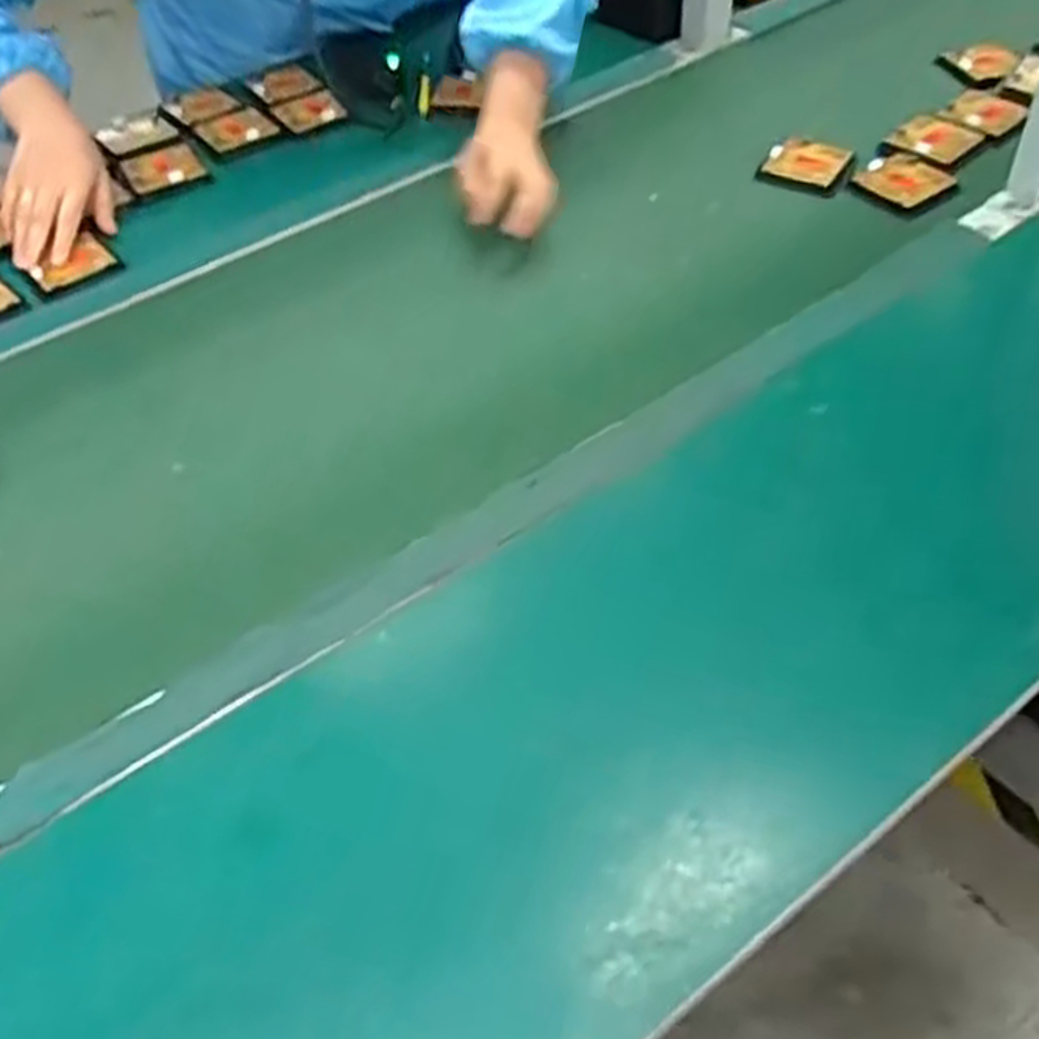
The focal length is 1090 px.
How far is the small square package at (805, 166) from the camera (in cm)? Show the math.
Endpoints: (766, 155), (846, 172)
Actual size ~ 8.1 cm
Size in the image = sqrt((846 - 766)**2 + (172 - 155)**2) = 82 px
Distance from the camera = focal length * actual size / size in the image = 1090 * 8.1 / 82 = 107.7 cm
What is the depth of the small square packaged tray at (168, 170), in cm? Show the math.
Endpoints: (124, 182), (200, 159)
Actual size ~ 8.2 cm
Size in the image = sqrt((200 - 124)**2 + (182 - 159)**2) = 79 px
Distance from the camera = focal length * actual size / size in the image = 1090 * 8.2 / 79 = 113.1 cm
